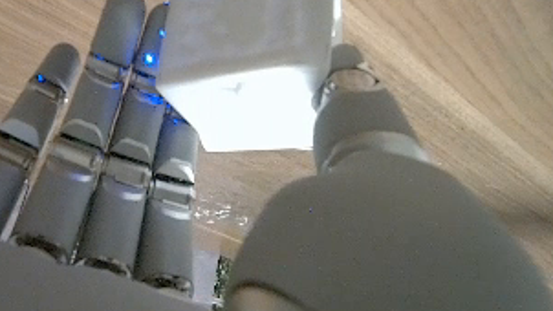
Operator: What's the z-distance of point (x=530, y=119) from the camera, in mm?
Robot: 268 mm from the camera.
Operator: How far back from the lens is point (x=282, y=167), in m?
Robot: Maybe 0.377 m.
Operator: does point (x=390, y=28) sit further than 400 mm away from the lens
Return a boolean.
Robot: false
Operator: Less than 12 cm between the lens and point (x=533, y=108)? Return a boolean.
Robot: false
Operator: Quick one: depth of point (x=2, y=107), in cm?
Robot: 34.2 cm.
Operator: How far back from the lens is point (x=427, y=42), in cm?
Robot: Maybe 21.8 cm.
